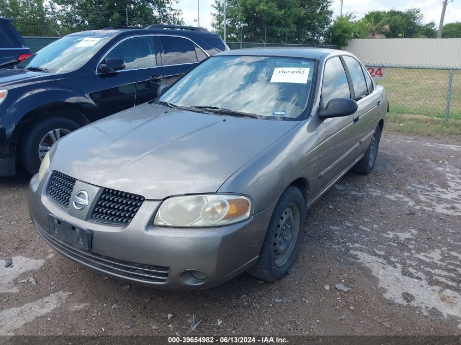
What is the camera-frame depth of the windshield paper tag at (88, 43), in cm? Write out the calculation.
Edge pixels: (75, 46), (100, 38)
Actual span parallel to the image plane ≈ 36.8 cm
Span in pixels = √((100 - 75)² + (46 - 38)²) = 26 px
Focal length ≈ 380 px
Distance = focal length × actual span / span in pixels = 380 × 36.8 / 26 = 537.8 cm
